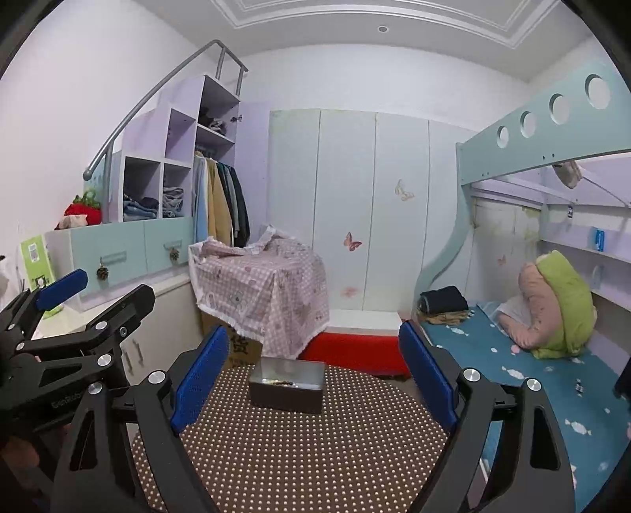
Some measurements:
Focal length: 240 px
What's the spatial distance between the surface at <454, 115> and the surface at <278, 181>?
A) 351 cm
B) 147 cm
C) 95 cm
D) 227 cm
B
What's the spatial distance between the surface at <126, 127> and the surface at <450, 176>?
A) 212 cm
B) 98 cm
A
What's the spatial distance between the surface at <400, 90> and the surface at <386, 98>?
A) 9 cm
B) 14 cm
B
Work out how far the surface at <386, 98> is from the camera's viewpoint.
A) 145 cm
B) 279 cm
A
I need to know: is the surface at <518, 223> over 60 cm from the camera?
A) Yes
B) No
A
What distance is the surface at <400, 90> from the camera at?
A) 22 cm
B) 76 cm
C) 41 cm
D) 141 cm
D
Given the surface at <454, 115> and the surface at <126, 127>, return the one farther from the camera.
A) the surface at <454, 115>
B) the surface at <126, 127>
A
